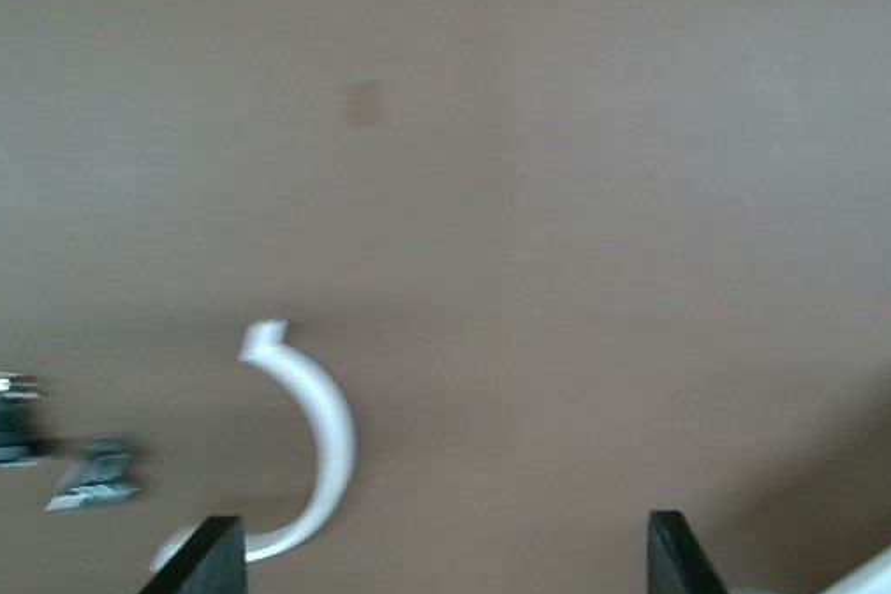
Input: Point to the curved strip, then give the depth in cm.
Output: [319, 430], 49.8 cm
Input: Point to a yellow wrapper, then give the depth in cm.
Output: Not in the image
